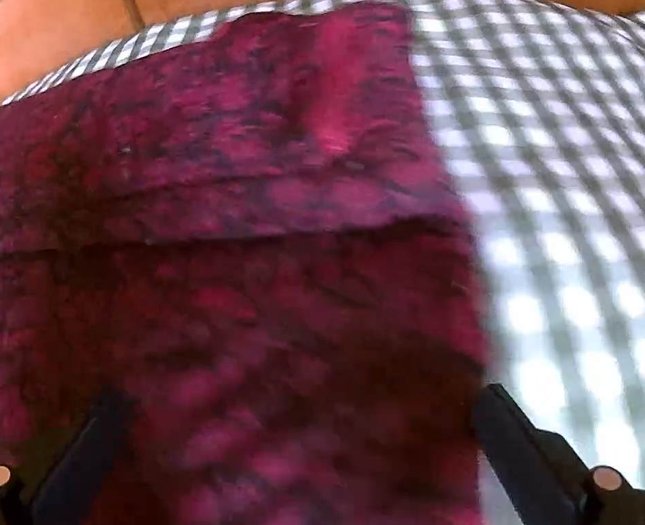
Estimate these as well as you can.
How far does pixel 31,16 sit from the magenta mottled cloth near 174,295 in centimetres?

approximately 47 cm

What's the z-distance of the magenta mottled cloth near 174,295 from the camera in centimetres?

approximately 16 cm

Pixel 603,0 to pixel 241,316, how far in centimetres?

approximately 53 cm

